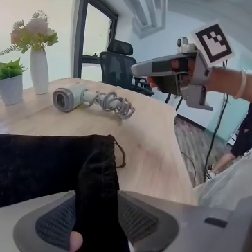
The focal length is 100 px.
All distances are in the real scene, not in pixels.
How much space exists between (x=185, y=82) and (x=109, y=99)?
7.65 inches

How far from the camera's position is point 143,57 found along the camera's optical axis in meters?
2.562

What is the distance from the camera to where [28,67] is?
0.613 metres

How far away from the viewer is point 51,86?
0.456 m

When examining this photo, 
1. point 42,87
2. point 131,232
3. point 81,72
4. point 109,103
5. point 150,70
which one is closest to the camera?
point 131,232

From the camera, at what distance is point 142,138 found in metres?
0.268

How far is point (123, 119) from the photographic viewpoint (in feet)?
1.064

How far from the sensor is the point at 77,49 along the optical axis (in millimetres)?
1019

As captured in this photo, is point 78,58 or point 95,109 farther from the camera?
point 78,58

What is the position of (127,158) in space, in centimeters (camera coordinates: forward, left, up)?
(19.9, -0.5, -6.2)

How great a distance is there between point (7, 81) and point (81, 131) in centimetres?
31.1

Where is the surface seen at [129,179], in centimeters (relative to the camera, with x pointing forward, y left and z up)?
(16.1, -0.9, -8.8)

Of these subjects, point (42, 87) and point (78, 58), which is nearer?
point (42, 87)

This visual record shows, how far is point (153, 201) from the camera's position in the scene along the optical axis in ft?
0.245

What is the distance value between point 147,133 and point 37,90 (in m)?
0.459

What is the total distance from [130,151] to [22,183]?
0.200 metres

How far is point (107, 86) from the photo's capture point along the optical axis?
65.6cm
